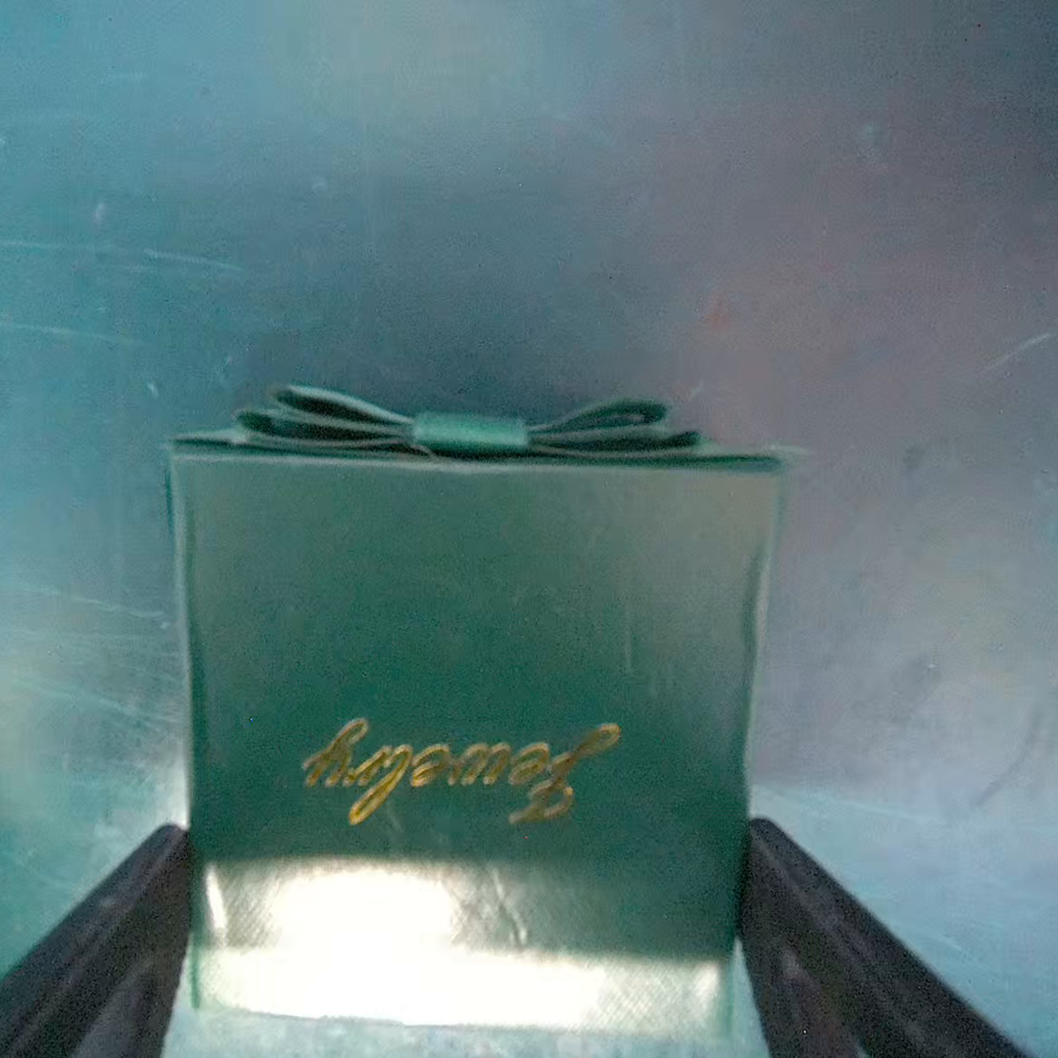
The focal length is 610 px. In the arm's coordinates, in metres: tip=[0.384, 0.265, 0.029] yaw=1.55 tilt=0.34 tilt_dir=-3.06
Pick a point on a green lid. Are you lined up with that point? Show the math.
Green lid: pixel (464, 664)
Going straight down, the gripper lands at: (450, 881)
Gap right in the image: about 0.002 m
Gap up in the image: about 0.036 m
Image right, in the arm's axes = (cos(yaw), sin(yaw)) = (cos(1.55), sin(1.55)) = (0.021, 1.000)
Image up, in the arm's axes = (-sin(yaw), cos(yaw)) = (-1.000, 0.021)
Move = gap right * image right + gap up * image up = 0.002 * (0.021, 1.000) + 0.036 * (-1.000, 0.021) = (-0.036, 0.003) m
Goal = tip + move = (0.384, 0.265) + (-0.036, 0.003) = (0.348, 0.268) m
Distance to move = sqrt((-0.036)^2 + 0.003^2) = 0.036 m
Lined up (within 0.02 m)? 0.036 >= 0.02, so no
